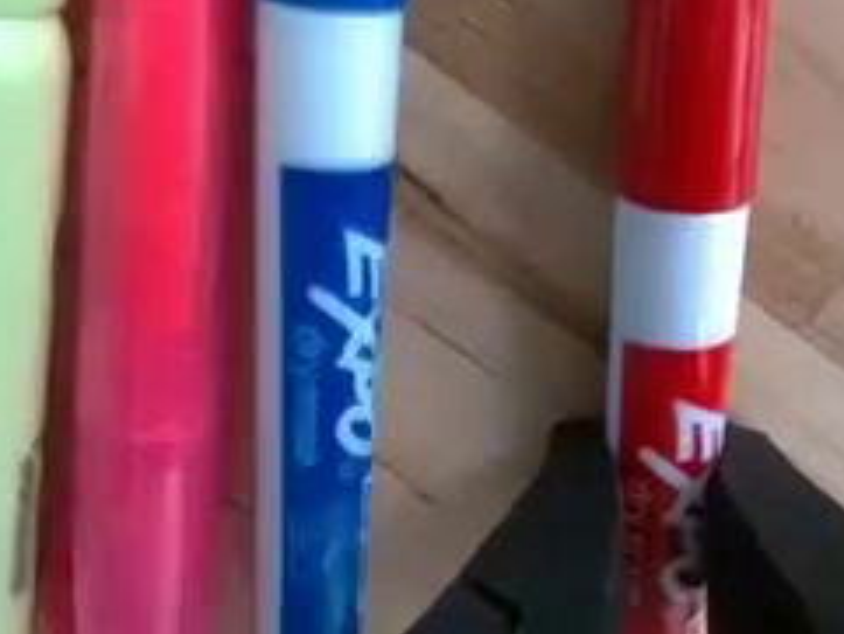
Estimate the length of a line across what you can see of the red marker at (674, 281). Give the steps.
Real size ≈ 1.1 cm
Edge pixels: (614, 277), (740, 286)
Size in the image = √((740 − 614)² + (286 − 277)²) = 126 px
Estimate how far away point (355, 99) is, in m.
0.087
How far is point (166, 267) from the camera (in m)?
0.091
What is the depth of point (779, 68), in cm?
9.8
